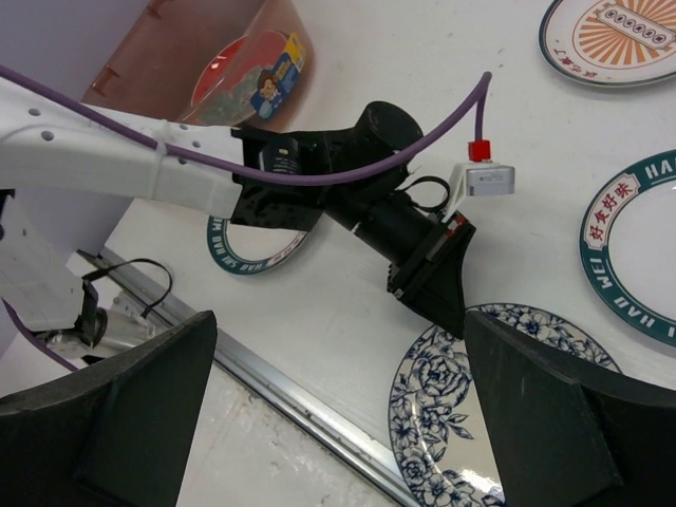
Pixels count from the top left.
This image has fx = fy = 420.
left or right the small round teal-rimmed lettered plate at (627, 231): right
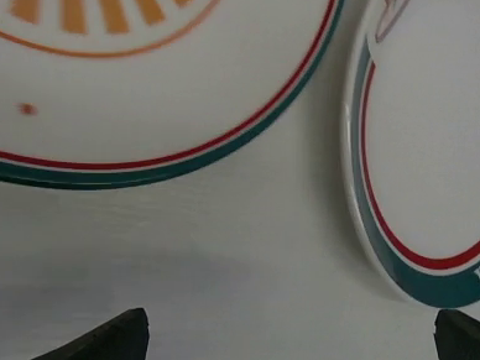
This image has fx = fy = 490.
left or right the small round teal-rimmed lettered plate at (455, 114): right
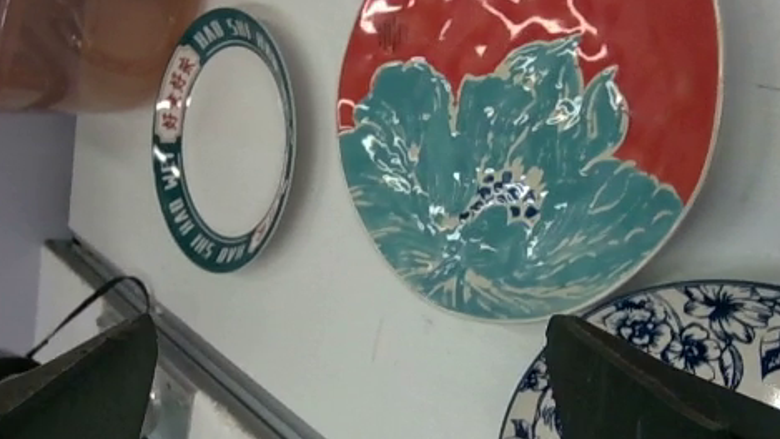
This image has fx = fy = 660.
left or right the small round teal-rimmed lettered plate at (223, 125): left
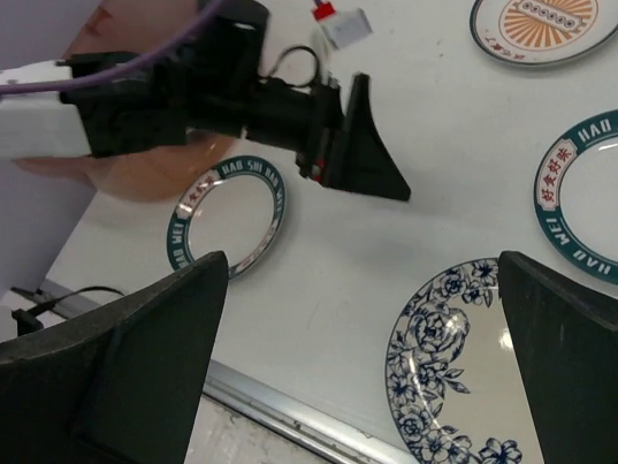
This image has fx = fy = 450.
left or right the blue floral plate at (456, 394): right
